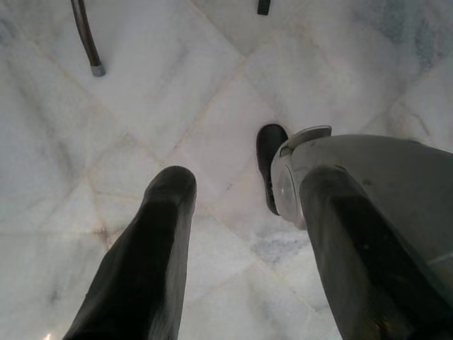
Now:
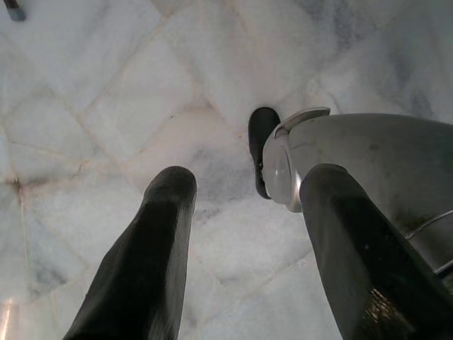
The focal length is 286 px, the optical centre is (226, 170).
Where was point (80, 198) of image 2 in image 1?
hidden
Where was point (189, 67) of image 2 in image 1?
[271, 102]
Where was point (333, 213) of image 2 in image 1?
on the gripper
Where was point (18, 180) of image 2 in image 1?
[104, 229]
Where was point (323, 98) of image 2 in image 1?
[408, 120]
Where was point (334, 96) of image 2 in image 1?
[419, 116]
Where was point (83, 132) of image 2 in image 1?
hidden
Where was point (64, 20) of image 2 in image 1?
[143, 69]
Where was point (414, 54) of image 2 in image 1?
out of view
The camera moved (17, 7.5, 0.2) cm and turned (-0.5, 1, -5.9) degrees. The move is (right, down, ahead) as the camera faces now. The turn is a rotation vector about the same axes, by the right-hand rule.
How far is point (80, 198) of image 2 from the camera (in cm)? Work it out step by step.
Same point in image 1: hidden, so can't triangulate
Depth by eye ≈ 62.7 cm
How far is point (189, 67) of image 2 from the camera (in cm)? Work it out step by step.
Same point in image 1: (271, 102)
Lens distortion: small
With the camera's turn undone = (271, 102) rotated by (0.5, -1, 5.9) degrees = (273, 104)
Shift in x = 273 − 189 = 84 px
Pixels from centre = 273 − 226 = 47 px
Depth = (focal length × move right − pixels from centre × move ahead) ÷ shift = (286 × 17 − 47 × 0.2) ÷ 84 = (4862 − 9.4) ÷ 84 = 4852.6 ÷ 84 = 57.8 cm
